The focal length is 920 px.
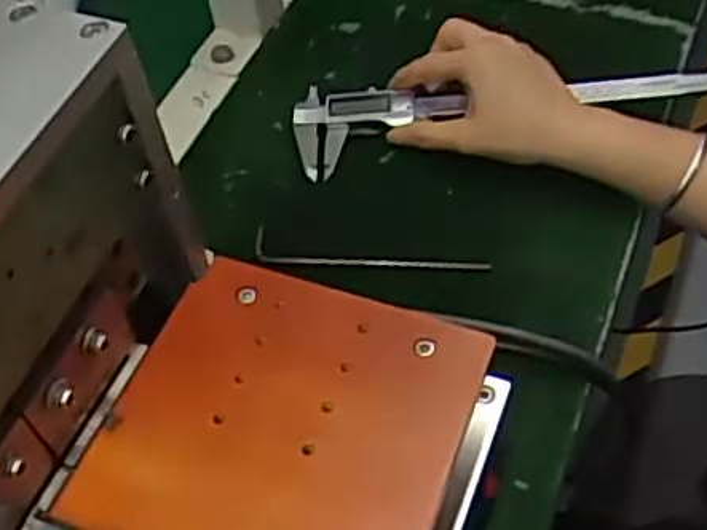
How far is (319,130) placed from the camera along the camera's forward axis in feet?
2.059

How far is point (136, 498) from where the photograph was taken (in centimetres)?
35.9

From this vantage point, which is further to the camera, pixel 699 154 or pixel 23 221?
pixel 699 154

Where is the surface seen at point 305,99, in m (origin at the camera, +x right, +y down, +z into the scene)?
(-0.034, -0.117, 0.651)

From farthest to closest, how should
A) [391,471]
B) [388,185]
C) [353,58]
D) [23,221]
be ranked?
[353,58]
[388,185]
[391,471]
[23,221]

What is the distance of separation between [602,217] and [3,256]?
14.36 inches

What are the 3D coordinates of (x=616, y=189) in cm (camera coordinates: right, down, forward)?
(16.1, -4.6, 55.8)

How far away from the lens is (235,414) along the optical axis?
0.380 meters

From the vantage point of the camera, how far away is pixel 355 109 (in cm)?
62.6

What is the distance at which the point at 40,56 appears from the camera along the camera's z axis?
0.321 meters

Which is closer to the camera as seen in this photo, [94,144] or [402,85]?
[94,144]

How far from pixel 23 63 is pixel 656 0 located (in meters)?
0.780

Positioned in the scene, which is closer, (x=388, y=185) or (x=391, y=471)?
(x=391, y=471)

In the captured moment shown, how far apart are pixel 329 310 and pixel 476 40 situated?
26.2 centimetres

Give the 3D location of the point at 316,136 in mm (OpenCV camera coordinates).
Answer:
(-25, -87, 625)

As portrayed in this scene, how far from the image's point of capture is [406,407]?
0.380 metres

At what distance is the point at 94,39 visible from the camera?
0.320 meters

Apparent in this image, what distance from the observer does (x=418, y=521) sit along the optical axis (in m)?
0.361

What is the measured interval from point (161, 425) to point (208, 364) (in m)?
0.032

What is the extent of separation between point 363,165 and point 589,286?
6.79 inches

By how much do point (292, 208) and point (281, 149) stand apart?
59 millimetres

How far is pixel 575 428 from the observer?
490 millimetres

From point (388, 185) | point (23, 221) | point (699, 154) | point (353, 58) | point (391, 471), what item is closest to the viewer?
point (23, 221)
